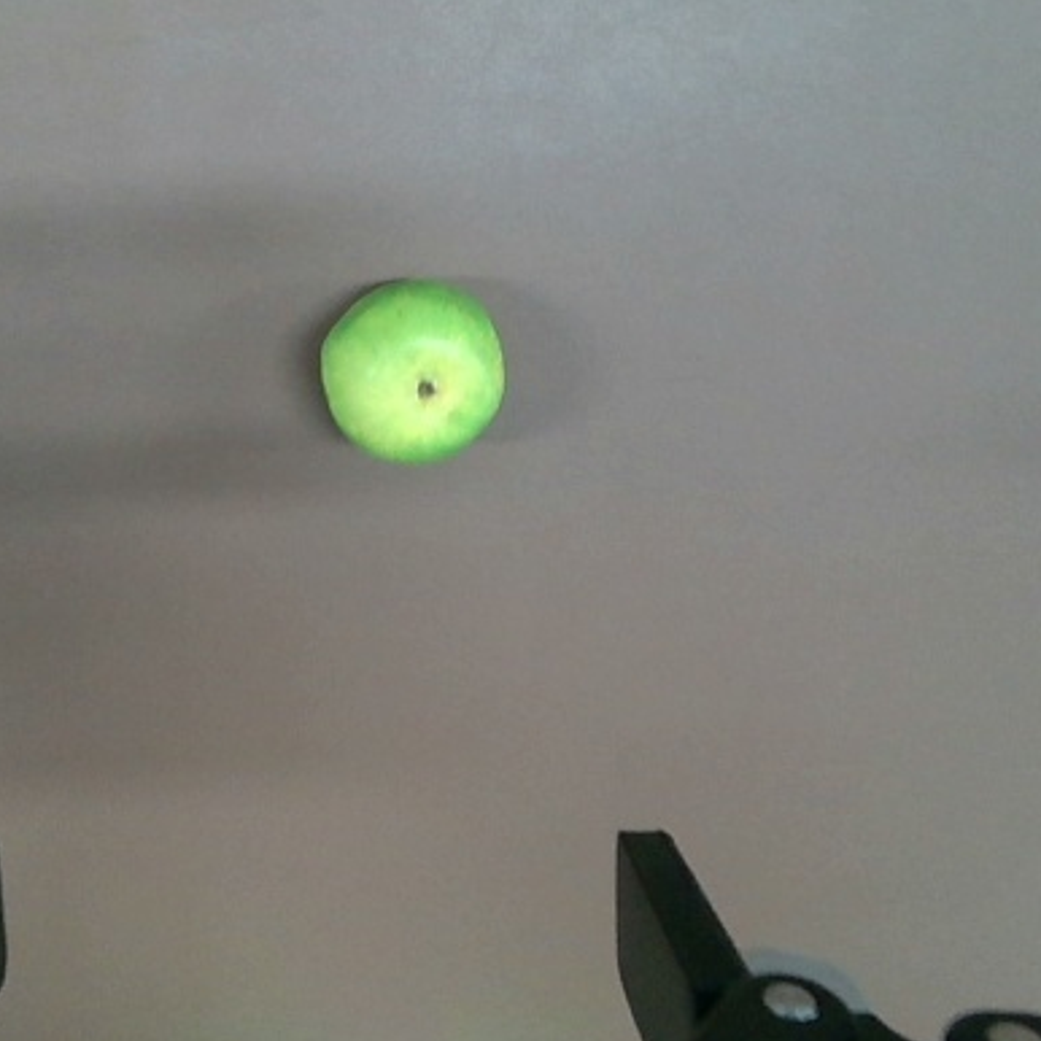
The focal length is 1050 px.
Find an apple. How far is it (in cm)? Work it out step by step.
Position in the image: (411, 362)
Edges: (412, 281), (412, 462)
Apparent size = 462 - 281 = 181 px
Actual size ≈ 7.5 cm
Distance from the camera = focal length * actual size / apparent size = 1050 * 7.5 / 181 = 43.5 cm
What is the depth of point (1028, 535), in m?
0.509
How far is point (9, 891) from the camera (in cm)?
59.1
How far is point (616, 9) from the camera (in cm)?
43.5
